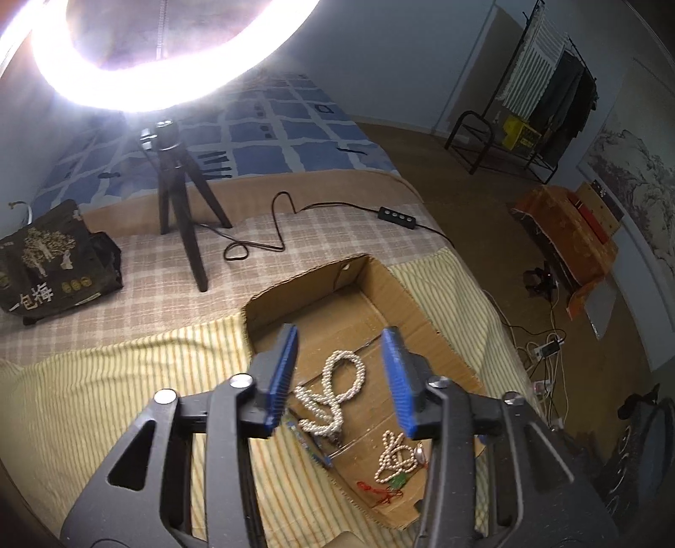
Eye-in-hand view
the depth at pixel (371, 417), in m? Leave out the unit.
0.245

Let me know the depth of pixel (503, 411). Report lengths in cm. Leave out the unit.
6.1

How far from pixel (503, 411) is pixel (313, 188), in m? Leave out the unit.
0.454

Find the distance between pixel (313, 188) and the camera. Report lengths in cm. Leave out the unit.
46.1

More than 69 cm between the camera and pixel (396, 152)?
yep

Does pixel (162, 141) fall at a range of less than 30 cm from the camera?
yep

